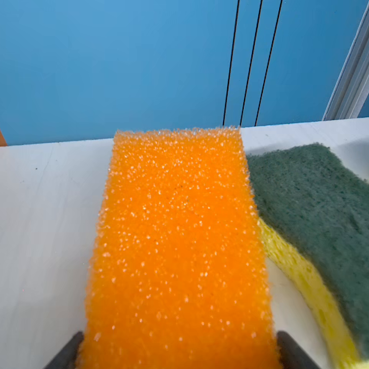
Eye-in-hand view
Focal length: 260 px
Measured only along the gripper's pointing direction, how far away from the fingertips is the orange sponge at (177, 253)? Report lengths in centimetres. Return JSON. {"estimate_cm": 1.0}
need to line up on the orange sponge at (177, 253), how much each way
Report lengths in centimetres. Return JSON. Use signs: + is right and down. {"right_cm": 0.0, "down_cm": -3.3}
